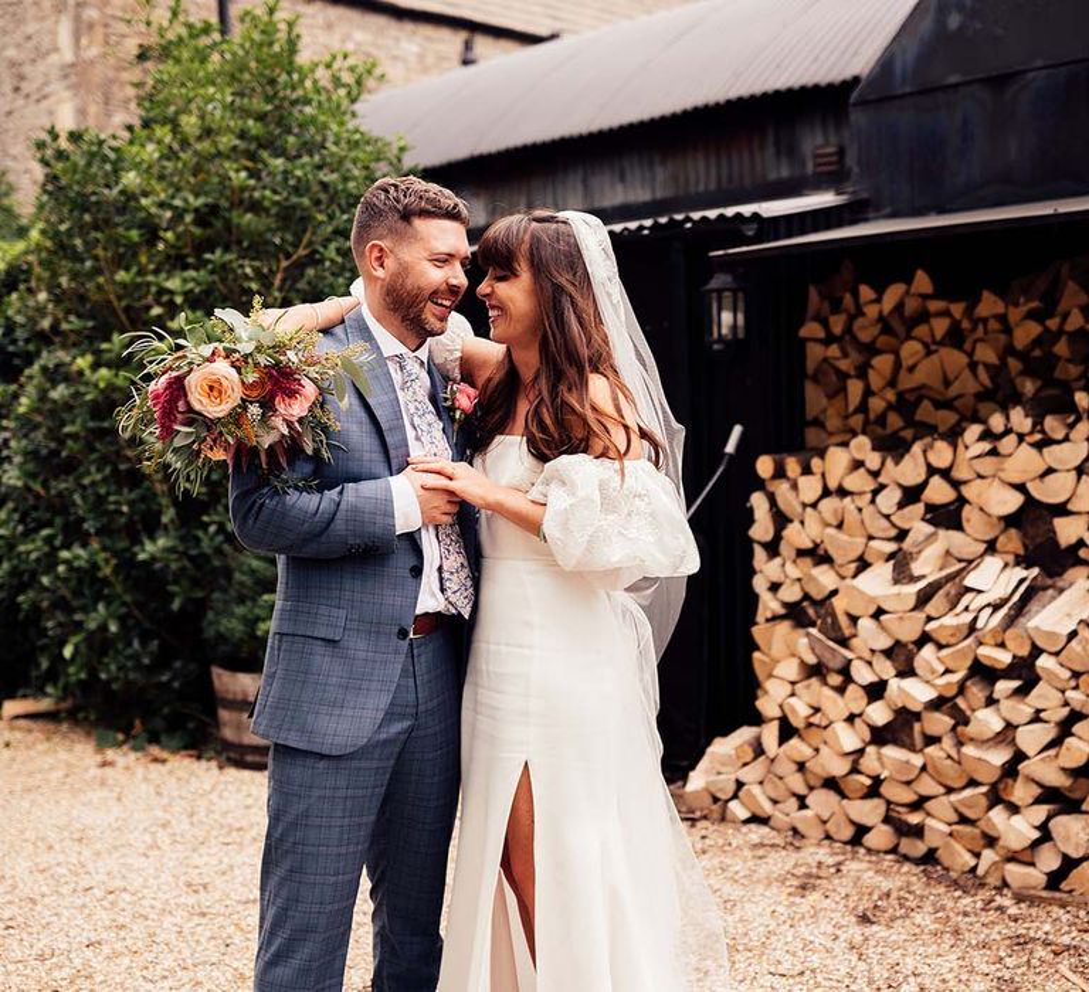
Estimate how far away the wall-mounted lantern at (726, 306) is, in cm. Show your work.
Edges: (720, 271), (725, 348)
Real size ≈ 35.1 cm
Size in the image = √((725 − 720)² + (348 − 271)²) = 77 px
Focal length ≈ 1230 px
Distance from the camera = focal length × real size ÷ size in the image = 1230 × 35.1 ÷ 77 = 560.7 cm
